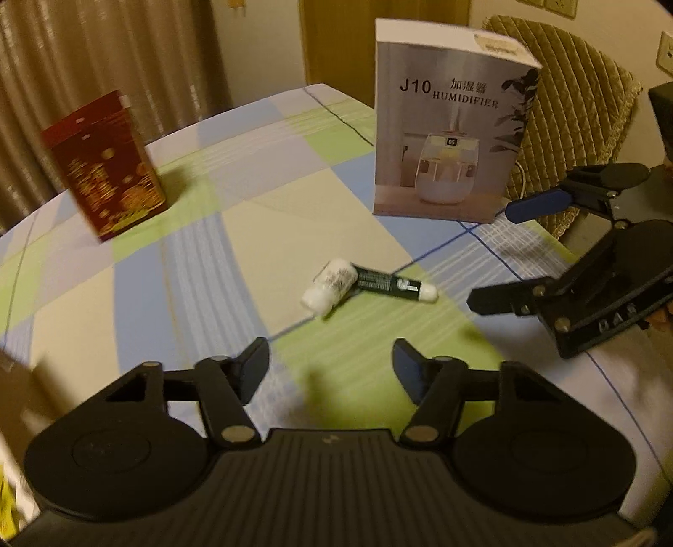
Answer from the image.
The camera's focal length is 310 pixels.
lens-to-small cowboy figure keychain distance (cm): not found
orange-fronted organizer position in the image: not in this picture
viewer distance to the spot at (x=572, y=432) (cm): 4.8
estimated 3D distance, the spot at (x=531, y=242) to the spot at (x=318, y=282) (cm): 23.9
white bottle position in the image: (x=329, y=286)
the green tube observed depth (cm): 26.1
